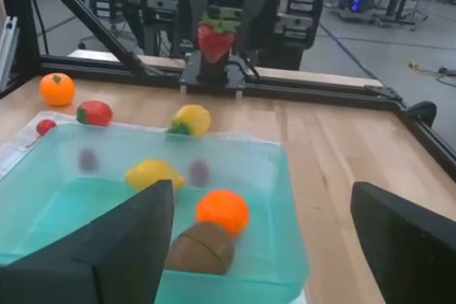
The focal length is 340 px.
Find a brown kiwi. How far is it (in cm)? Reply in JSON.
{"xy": [203, 248], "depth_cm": 27.0}
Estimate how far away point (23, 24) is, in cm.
62.0
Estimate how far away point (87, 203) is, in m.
0.369
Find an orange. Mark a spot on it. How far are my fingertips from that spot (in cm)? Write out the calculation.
Where the fingertips would meet: at (260, 206), depth ≈ 10.9 cm
Orange: at (222, 209), depth ≈ 32.9 cm
Forward = object depth - fingertip depth = 32.9 - 10.9 = 22.0 cm
Right of the fingertips ≈ -1.5 cm
Down from the fingertips ≈ 4.0 cm
Distance = √(forward² + right² + down²) = √(22.0² + (-1.5)² + 4.0²) = 22.4 cm
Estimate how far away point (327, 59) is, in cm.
379.8
